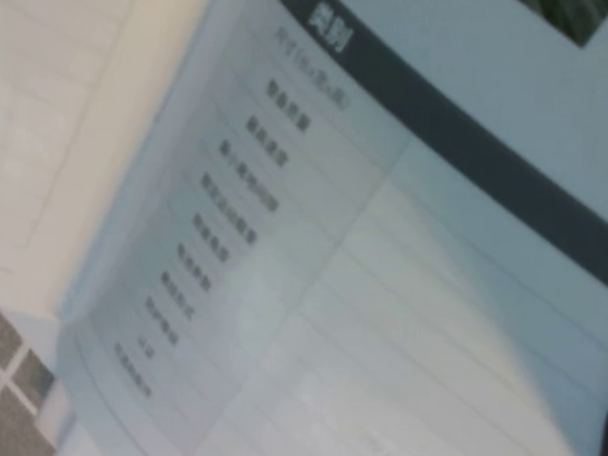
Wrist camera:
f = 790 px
Query: what's the real distance the spot at pixel column 403, row 120 to the book at column 358, row 248
[cm] Format: JSON
Result: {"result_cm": 2.4}
Query: From the camera, how far is the spot at pixel column 370, row 116? [cm] Format: JSON
Result: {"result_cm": 13.4}
Query: Measure how far the spot at pixel column 568, row 297 and the spot at pixel column 267, row 60 are from each other. [cm] Format: JSON
Result: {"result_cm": 6.7}
Query: Which object lies further away from the lens, the spot at pixel column 464, row 363 or the spot at pixel column 9, row 420? Format: JSON
Result: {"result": "spot at pixel column 9, row 420"}
Query: Which one's further back, the spot at pixel column 568, row 297 or the spot at pixel column 211, row 62? Format: JSON
Result: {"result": "spot at pixel column 211, row 62"}
Query: In this picture, how far from the camera is the book at column 358, row 248? [cm] Format: JSON
Result: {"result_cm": 14.0}
Query: depth of the spot at pixel column 403, row 120
[cm] Format: JSON
Result: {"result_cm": 13.1}
